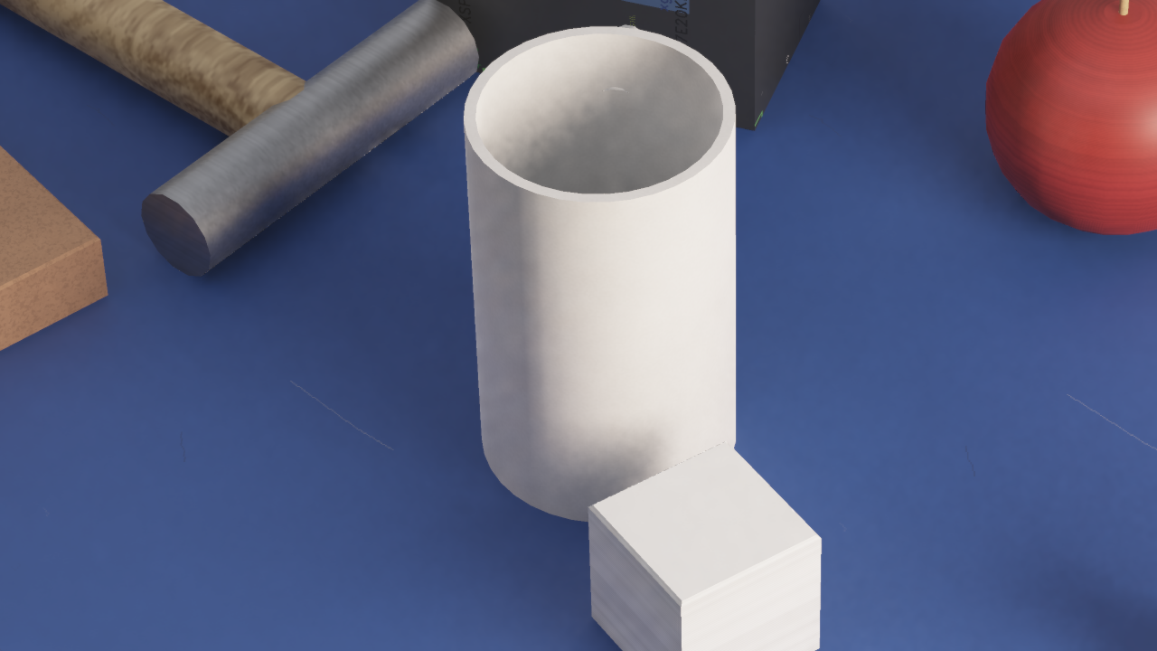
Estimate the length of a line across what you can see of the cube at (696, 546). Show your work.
Real size ≈ 5.9 cm
Endpoints: (589, 546), (820, 546)
Apparent size = 820 − 589 = 231 px
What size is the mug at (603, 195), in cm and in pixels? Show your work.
Real size ≈ 12.1 cm
Endpoints: (594, 26), (620, 491)
Apparent size = √((620 − 594)² + (491 − 26)²) = 466 px
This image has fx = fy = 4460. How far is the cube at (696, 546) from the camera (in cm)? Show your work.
Distance from the camera = focal length × real size / apparent size = 4460 × 5.9 / 231 = 113.9 cm
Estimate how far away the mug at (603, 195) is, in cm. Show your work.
Distance from the camera = focal length × real size / apparent size = 4460 × 12.1 / 466 = 115.8 cm
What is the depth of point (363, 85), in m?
1.256
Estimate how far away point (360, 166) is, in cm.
126.8
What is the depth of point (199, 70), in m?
1.266
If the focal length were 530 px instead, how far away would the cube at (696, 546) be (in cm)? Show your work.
Distance from the camera = focal length × real size / apparent size = 530 × 5.9 / 231 = 13.5 cm
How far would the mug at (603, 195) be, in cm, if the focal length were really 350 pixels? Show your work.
Distance from the camera = focal length × real size / apparent size = 350 × 12.1 / 466 = 9.1 cm
